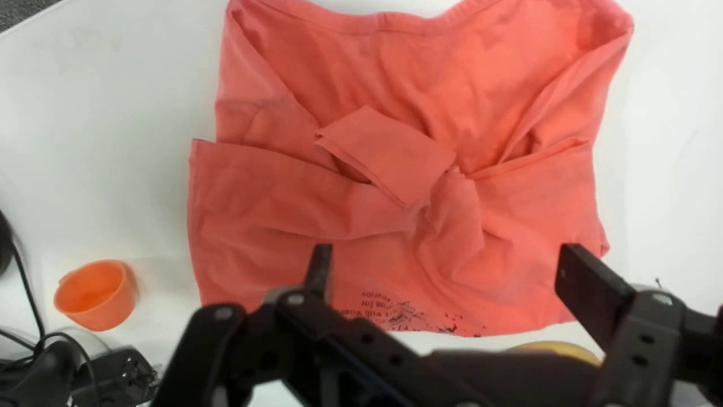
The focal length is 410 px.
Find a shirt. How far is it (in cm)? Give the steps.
Location: (408, 123)
Endpoints: (194, 141), (593, 172)
Apparent span = sqrt((593 - 194)**2 + (172 - 141)**2) = 400 px
Actual span ~ 31.2 cm
Distance = focal length * actual span / apparent span = 410 * 31.2 / 400 = 32.0 cm
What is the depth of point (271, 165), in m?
0.33
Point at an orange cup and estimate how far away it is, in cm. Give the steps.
Location: (94, 298)
Endpoints: (89, 263), (98, 331)
Apparent span = sqrt((98 - 89)**2 + (331 - 263)**2) = 69 px
Actual span ~ 6.3 cm
Distance = focal length * actual span / apparent span = 410 * 6.3 / 69 = 37.4 cm
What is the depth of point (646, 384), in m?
0.08
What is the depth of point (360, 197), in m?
0.33
